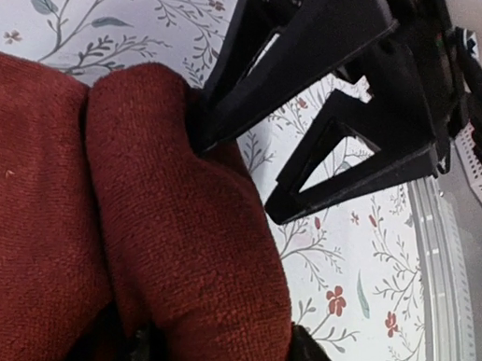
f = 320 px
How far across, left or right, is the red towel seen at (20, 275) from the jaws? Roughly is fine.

0.06 m to the left

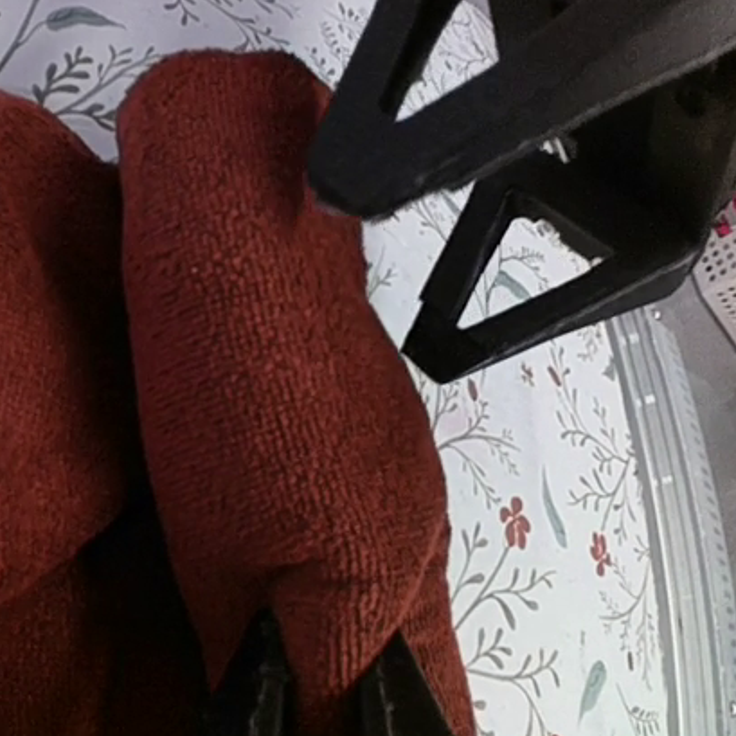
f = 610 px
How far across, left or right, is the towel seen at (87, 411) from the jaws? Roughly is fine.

0.04 m to the left

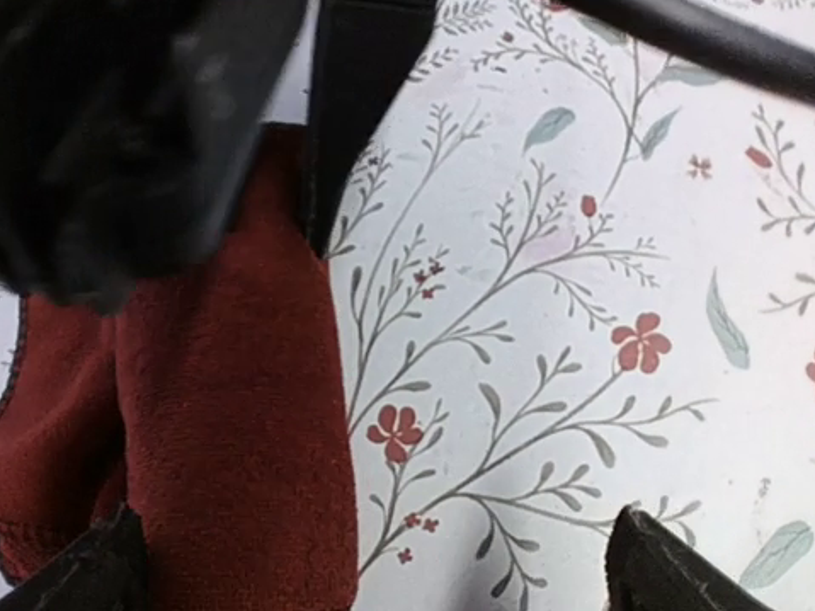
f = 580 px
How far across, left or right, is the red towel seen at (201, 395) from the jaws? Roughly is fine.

0.04 m to the left

